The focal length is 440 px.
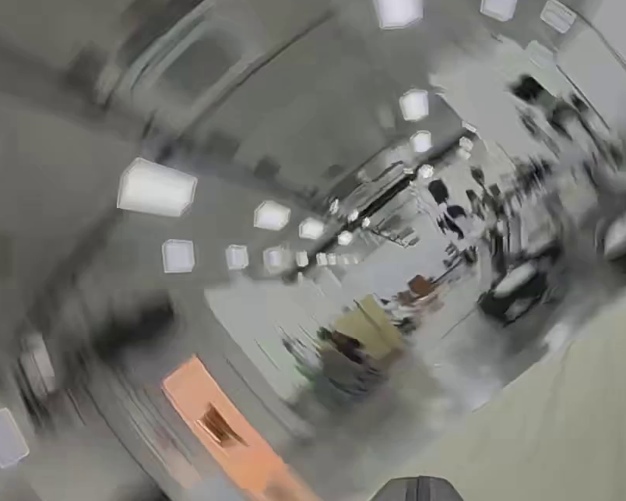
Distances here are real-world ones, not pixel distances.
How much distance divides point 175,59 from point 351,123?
5.379 meters

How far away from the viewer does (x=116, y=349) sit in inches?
279.95

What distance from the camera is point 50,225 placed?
21.002 feet

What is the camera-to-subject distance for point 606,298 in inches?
93.01

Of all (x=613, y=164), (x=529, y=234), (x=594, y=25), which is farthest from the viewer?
(x=529, y=234)

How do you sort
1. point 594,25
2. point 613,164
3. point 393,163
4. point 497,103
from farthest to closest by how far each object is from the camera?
1. point 393,163
2. point 497,103
3. point 594,25
4. point 613,164

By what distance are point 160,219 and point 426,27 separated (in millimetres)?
5899

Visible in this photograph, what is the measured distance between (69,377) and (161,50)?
20.514ft

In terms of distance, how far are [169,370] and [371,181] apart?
5.228m

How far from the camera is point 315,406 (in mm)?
7637

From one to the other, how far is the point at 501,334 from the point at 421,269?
397.7 centimetres

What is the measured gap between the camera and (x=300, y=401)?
7.648 meters

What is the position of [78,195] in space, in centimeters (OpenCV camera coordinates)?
(-367.0, -89.4, 636.9)

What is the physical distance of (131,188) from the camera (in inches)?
174.93

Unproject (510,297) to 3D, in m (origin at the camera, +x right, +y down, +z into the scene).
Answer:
(1.816, 0.422, 3.790)

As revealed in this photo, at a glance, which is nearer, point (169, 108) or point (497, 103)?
point (169, 108)

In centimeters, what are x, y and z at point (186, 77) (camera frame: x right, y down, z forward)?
(-108.5, -141.3, 345.6)

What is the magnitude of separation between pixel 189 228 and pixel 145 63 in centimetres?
563.5

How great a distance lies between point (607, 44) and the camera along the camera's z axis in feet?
9.595

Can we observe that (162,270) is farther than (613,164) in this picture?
Yes

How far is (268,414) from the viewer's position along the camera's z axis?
7.640 m

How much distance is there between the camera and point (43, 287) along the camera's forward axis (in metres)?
7.342

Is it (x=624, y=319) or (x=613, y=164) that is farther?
(x=613, y=164)
